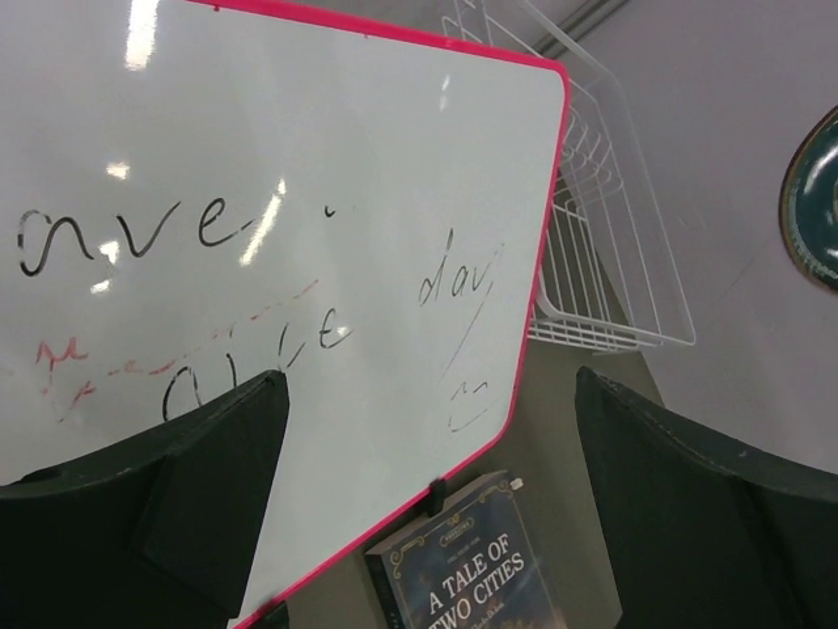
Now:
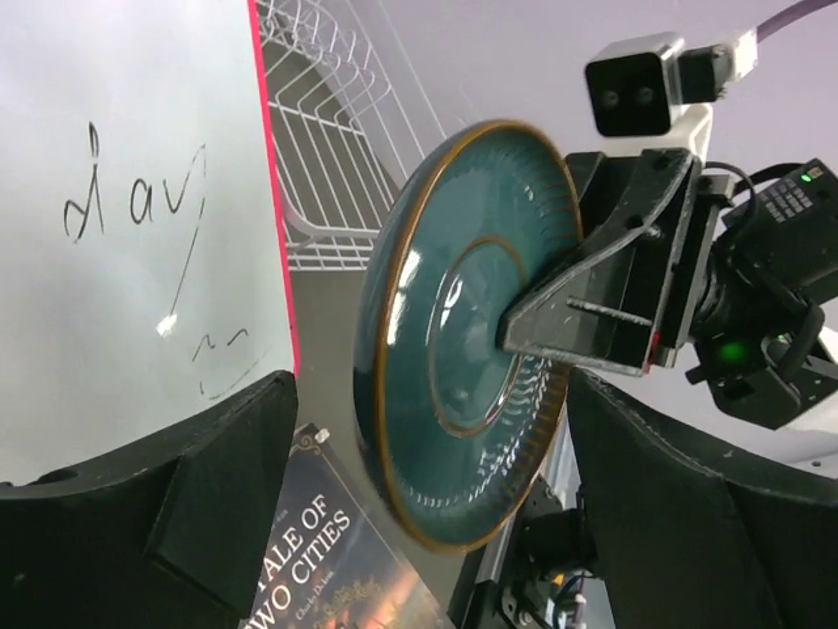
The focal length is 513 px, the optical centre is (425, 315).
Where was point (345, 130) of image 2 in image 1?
[572, 216]
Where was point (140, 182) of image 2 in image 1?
[463, 268]
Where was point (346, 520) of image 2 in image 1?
[521, 563]
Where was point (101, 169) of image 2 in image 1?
[447, 259]
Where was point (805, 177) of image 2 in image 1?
out of view
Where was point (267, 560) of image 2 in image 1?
[458, 573]
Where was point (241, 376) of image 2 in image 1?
[474, 419]
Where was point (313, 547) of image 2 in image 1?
[493, 576]
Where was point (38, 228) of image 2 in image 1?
[408, 295]
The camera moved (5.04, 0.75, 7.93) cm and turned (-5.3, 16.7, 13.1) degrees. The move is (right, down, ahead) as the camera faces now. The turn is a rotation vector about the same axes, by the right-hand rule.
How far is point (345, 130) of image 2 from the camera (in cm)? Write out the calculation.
Match in image 1: (572, 216)
Lens distortion: small
With the camera's turn undone = (572, 216) rotated by (5.3, -16.7, -13.1) degrees = (390, 156)
Shift in x = 390 − 345 = 45 px
Pixels from centre = 390 − 425 = -35 px
Depth = (focal length × move right − pixels from centre × move ahead) / shift = (513 × 5.04 − (-35) × 7.93) / 45 = (2585.52 − (-277.55)) / 45 = 2863.07 / 45 = 63.6 cm
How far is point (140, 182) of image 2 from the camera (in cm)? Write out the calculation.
Match in image 1: (463, 268)
Lens distortion: small
With the camera's turn undone = (463, 268) rotated by (5.3, -16.7, -13.1) degrees = (294, 228)
Shift in x = 294 − 140 = 154 px
Pixels from centre = 294 − 425 = -131 px
Depth = (focal length × move right − pixels from centre × move ahead) / shift = (513 × 5.04 − (-131) × 7.93) / 154 = (2585.52 − (-1038.83)) / 154 = 3624.35 / 154 = 23.5 cm
